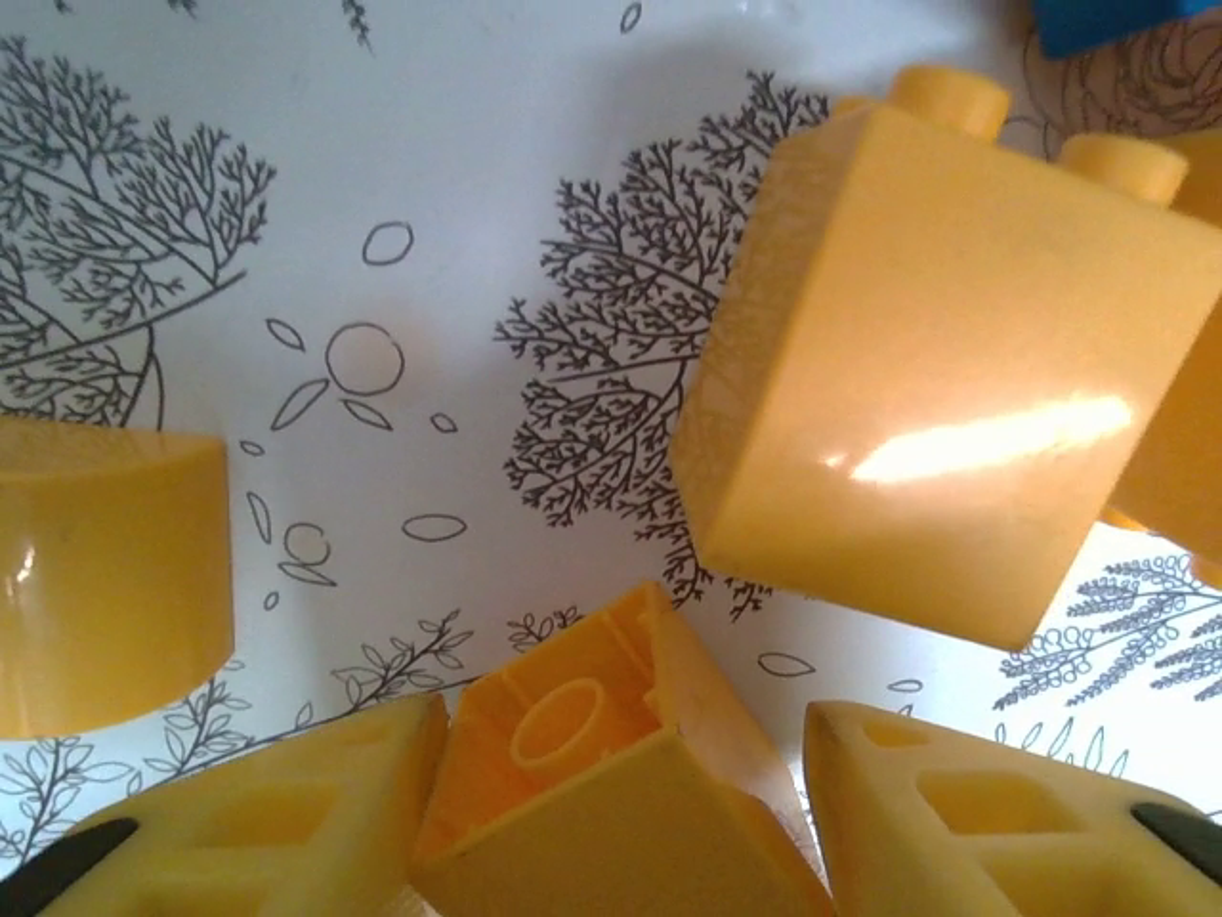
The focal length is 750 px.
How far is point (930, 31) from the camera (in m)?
0.079
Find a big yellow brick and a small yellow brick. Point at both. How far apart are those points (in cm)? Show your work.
Big yellow brick: pixel (936, 402), depth ~ 5.9 cm
Small yellow brick: pixel (592, 765), depth ~ 7.5 cm
Offset in the image plane ~ 4.5 cm
Depth offset = 7.5 - 5.9 = 1.6 cm
Total distance = sqrt(offset in the image plane**2 + depth offset**2) = sqrt(4.5**2 + 1.6**2) = 4.8 cm
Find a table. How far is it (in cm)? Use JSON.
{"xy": [478, 287], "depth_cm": 8.6}
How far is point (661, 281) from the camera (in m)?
0.086
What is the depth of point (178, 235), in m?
0.083
